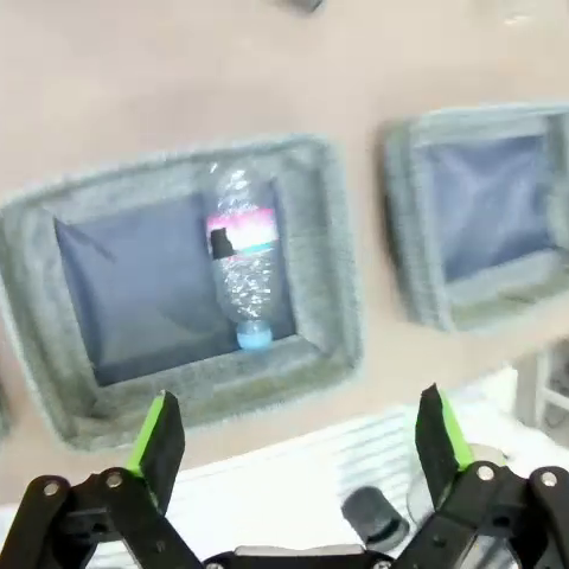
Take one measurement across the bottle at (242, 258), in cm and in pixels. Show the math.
True span ≈ 16.3 cm
Edges: (241, 166), (244, 348)
Apparent span = √((244 − 241)² + (348 − 166)²) = 182 px
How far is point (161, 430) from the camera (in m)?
0.13
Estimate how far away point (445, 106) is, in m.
0.42
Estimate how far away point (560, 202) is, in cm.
46.3
